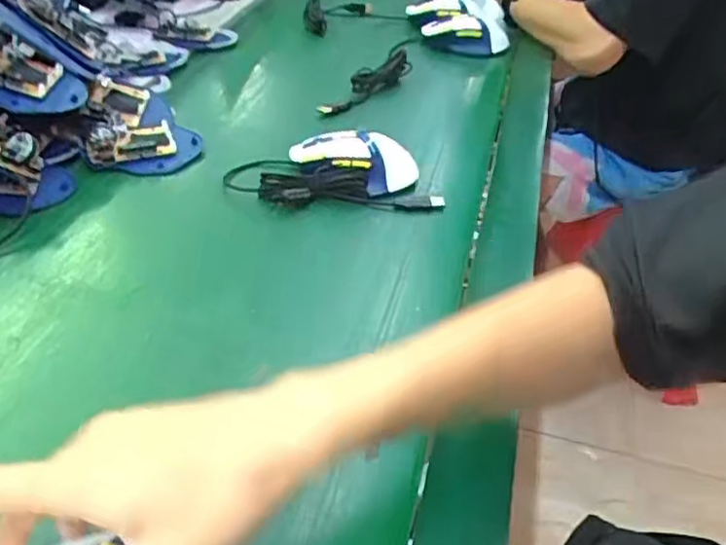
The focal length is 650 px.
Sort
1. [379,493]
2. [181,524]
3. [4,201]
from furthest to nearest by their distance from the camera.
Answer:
[4,201] → [379,493] → [181,524]

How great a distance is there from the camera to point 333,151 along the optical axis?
1.965 ft

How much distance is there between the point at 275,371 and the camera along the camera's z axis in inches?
17.79

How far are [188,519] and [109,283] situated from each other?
0.28 meters

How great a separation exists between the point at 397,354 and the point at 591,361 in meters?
0.12

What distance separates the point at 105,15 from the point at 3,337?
22.91 inches

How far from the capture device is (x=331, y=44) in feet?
3.28

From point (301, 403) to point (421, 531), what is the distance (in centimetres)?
12.7

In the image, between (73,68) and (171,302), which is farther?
(73,68)

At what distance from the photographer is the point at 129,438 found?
0.28 m

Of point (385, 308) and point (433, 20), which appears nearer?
point (385, 308)

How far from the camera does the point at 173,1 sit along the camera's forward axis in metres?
0.93

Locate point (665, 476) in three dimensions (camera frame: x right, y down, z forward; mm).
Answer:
(602, 406, 1303)

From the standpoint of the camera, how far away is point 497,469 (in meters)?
0.37

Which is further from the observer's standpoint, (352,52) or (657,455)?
(657,455)

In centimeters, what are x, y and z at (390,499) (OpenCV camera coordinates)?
(1.8, 14.7, 42.3)

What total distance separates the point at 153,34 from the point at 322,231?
0.43m

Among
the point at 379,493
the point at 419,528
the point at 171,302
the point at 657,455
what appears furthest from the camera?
the point at 657,455

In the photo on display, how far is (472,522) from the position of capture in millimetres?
363

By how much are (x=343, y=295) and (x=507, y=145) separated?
279 millimetres

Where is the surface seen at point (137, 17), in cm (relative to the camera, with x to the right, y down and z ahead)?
(-29.1, -33.0, 84.4)

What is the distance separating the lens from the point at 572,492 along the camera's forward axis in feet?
4.20

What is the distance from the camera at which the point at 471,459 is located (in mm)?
381
